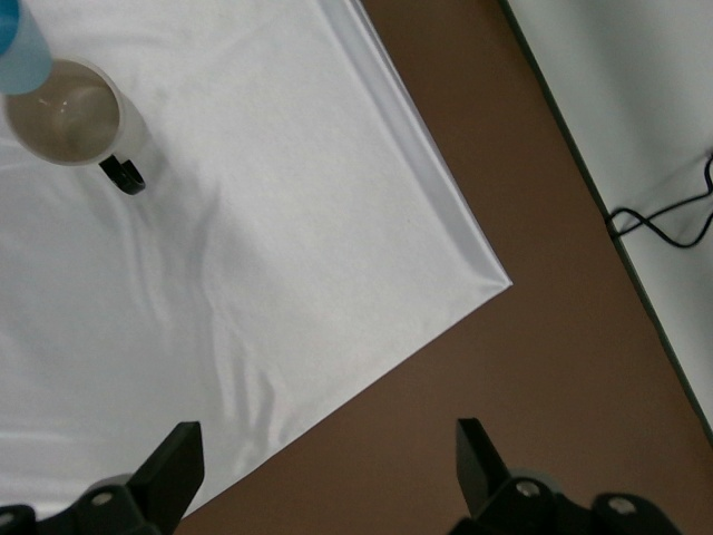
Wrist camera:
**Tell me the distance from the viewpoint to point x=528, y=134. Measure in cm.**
About 56.9 centimetres.

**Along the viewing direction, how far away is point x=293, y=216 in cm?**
Somewhere near 51.4 centimetres.

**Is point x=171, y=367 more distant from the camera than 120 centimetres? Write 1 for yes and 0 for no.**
0

